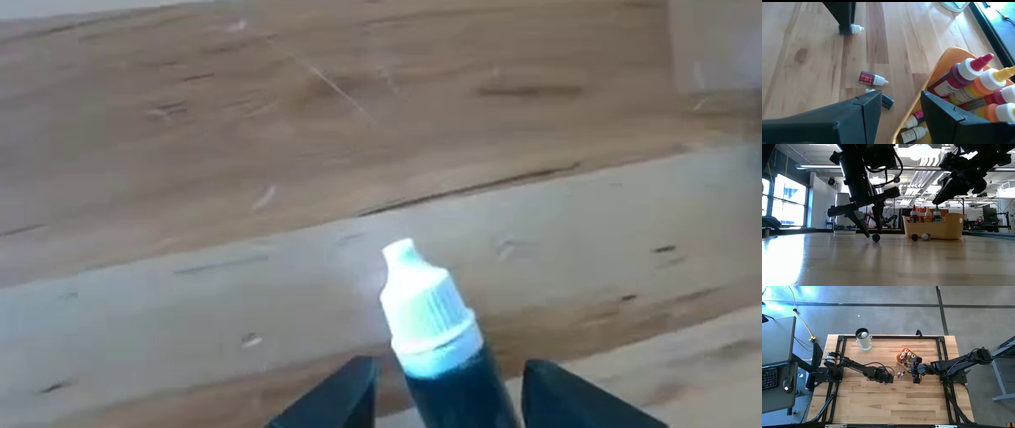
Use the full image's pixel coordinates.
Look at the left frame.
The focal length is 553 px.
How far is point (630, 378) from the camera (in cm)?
14.1
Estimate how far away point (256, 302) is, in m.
0.113
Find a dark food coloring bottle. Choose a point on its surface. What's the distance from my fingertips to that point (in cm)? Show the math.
Where the fingertips would meet: pixel (459, 386), depth: about 11.0 cm
Dark food coloring bottle: pixel (446, 382), depth: about 10.8 cm
Forward = object depth - fingertip depth = 10.8 - 11.0 = -0.2 cm
Right of the fingertips: about -0.3 cm
Down from the fingertips: about -0.1 cm
Straight-line distance = sqrt(forward^2 + right^2 + down^2) = sqrt((-0.2)^2 + (-0.3)^2 + (-0.1)^2) = 0.4 cm
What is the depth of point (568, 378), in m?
0.095
